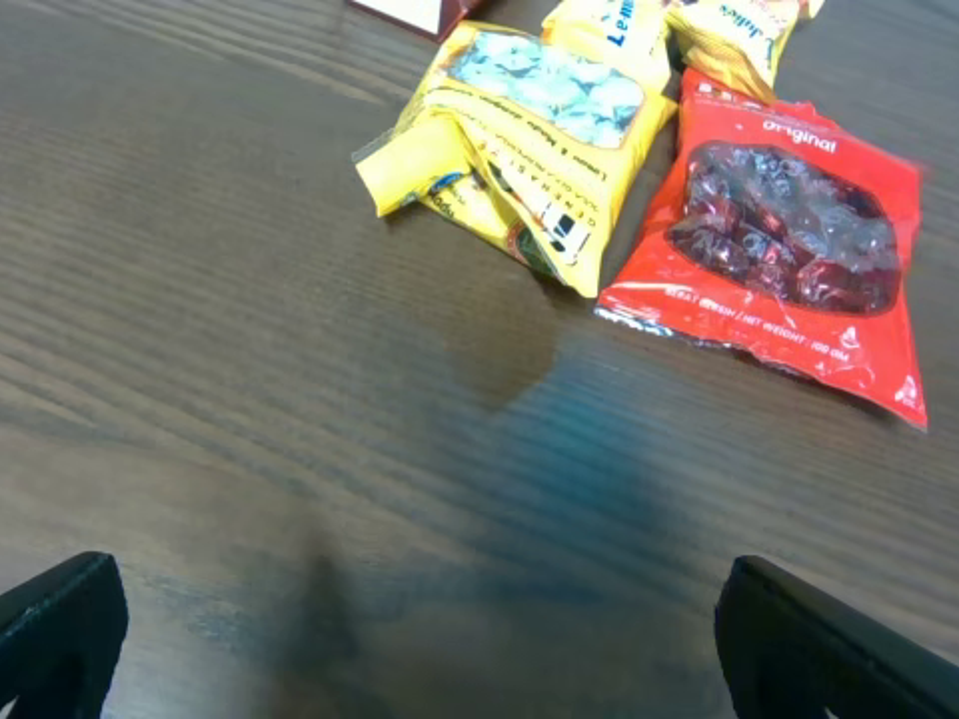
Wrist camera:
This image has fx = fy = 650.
Which side of the yellow packet at (556, 118), right or left in the image, would need padding to protect it from a sideways knock against the red packet at (764, 270)?
(1) right
(2) left
=> (1) right
Printing this photo line by line beginning at the top, would the red packet at (764, 270) start printing later than the yellow packet at (556, 118)?
(1) yes
(2) no
=> (1) yes
After the wrist spins the camera 180 degrees about its viewing axis, where does the red packet at (764, 270) appear, left or right?
(1) left
(2) right
=> (1) left
